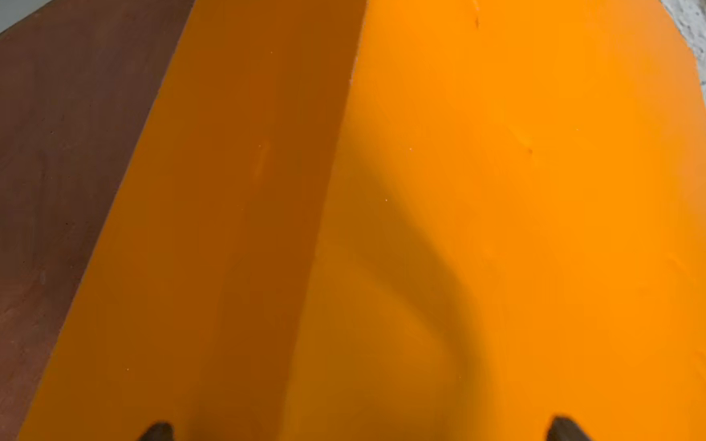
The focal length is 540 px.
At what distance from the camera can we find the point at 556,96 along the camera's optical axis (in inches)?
6.31

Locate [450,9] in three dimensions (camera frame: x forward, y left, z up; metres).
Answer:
(0.130, -0.025, 0.050)

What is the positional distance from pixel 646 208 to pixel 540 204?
0.075 m

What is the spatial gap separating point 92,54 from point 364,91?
15.20 inches

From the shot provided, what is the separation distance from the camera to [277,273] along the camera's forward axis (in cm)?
10.0

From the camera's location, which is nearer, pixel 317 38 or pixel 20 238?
pixel 317 38

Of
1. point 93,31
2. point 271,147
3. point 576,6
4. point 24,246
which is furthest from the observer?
point 93,31

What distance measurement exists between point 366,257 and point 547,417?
0.209ft

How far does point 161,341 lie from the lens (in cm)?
11.8

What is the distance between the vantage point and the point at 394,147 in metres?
0.110

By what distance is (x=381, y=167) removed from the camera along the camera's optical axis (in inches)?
4.21

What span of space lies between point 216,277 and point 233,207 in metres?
0.014

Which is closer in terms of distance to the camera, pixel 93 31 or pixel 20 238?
pixel 20 238

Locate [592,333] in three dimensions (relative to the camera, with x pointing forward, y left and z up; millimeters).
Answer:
(153, -66, -28)

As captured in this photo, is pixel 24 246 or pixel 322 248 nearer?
pixel 322 248

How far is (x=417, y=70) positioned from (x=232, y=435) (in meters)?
0.076

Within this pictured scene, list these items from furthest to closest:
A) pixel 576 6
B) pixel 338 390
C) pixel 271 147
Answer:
pixel 576 6, pixel 271 147, pixel 338 390

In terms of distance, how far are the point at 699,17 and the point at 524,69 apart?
36.0cm

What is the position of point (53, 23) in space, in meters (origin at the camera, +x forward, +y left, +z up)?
(0.401, 0.229, 0.142)

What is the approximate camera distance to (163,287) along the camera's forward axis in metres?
0.126

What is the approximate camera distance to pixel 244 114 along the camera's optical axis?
0.132 metres

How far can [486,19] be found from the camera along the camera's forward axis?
0.461 feet

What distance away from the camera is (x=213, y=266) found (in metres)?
0.115
